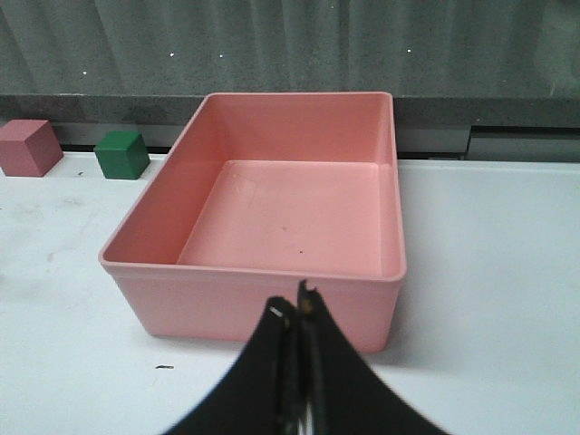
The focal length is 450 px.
Q1. closer to camera: the surface at (475, 385) or the surface at (336, 239)? Use a full sentence.
A1. Of the surface at (475, 385) and the surface at (336, 239), the lower depth value goes to the surface at (475, 385).

Q2. closer to camera: the surface at (188, 420) or the surface at (227, 230)? Use a full sentence.
A2. Of the surface at (188, 420) and the surface at (227, 230), the lower depth value goes to the surface at (188, 420).

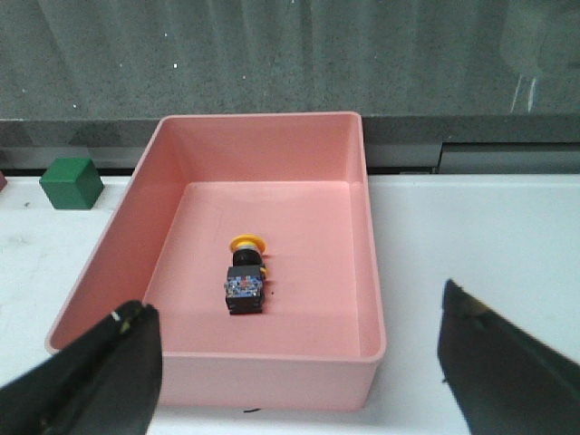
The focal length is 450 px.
Q3. closer to camera: the surface at (451, 97) or the surface at (378, 406)? Use a full sentence.
A3. Of the surface at (451, 97) and the surface at (378, 406), the lower depth value goes to the surface at (378, 406).

Q4. closer to camera: the surface at (417, 190) or the surface at (290, 28)? Use a full sentence.
A4. Of the surface at (417, 190) and the surface at (290, 28), the lower depth value goes to the surface at (417, 190).

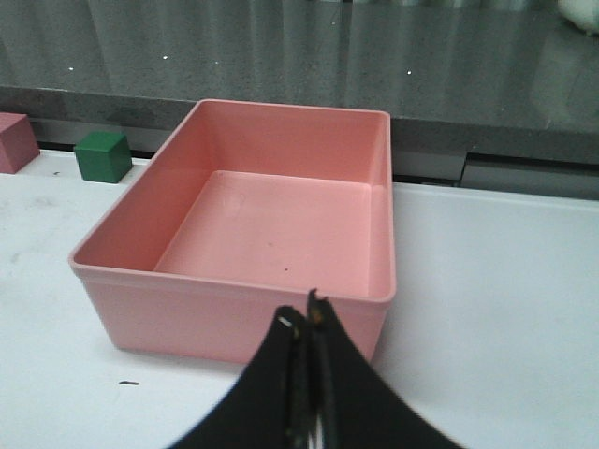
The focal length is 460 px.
Q5. closer to camera: the surface at (315, 184) or the surface at (199, 426)? Use a full sentence.
A5. Of the surface at (315, 184) and the surface at (199, 426), the lower depth value goes to the surface at (199, 426).

Q6. closer to camera: the surface at (235, 291) or the surface at (16, 303)? Use a full sentence.
A6. Of the surface at (235, 291) and the surface at (16, 303), the lower depth value goes to the surface at (235, 291).

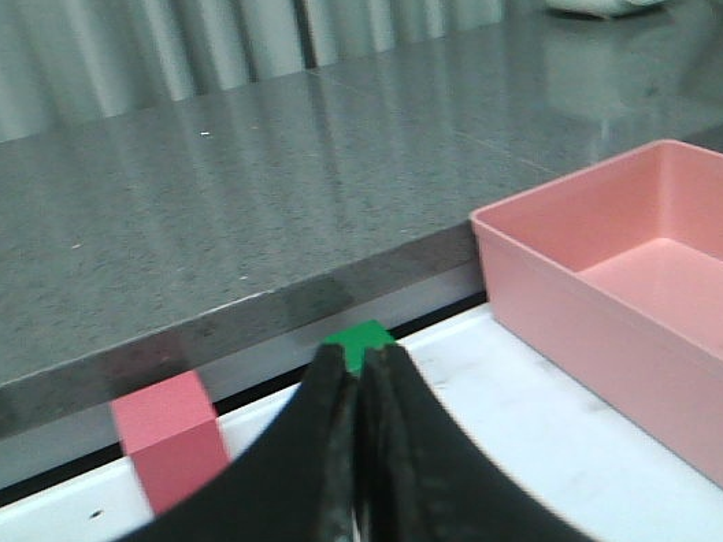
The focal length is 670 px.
Q7. closer to camera: the surface at (66, 537) or the surface at (452, 386)? Use a full sentence.
A7. Of the surface at (66, 537) and the surface at (452, 386), the lower depth value goes to the surface at (66, 537).

Q8. closer to camera: the surface at (67, 78) or the surface at (178, 404)? Use a full sentence.
A8. Of the surface at (67, 78) and the surface at (178, 404), the lower depth value goes to the surface at (178, 404).

